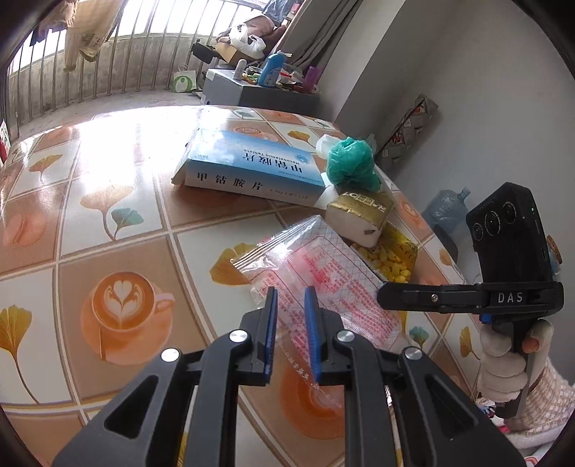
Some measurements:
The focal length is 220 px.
I want to know how far the spot at pixel (445, 209) is from the camera. Use inches. Answer in a sentence. Measured from the camera, the spot at pixel (445, 209) is 44.2 in away.
I want to know how far the table @ (108, 201) is from the camera. Use inches. Answer in a sentence. Measured from the camera, the table @ (108, 201) is 5.5 in away.
I want to know how far the blue medicine box @ (252, 169) is from the camera. Use inches. Answer in a sentence. Measured from the camera, the blue medicine box @ (252, 169) is 7.0 in away.
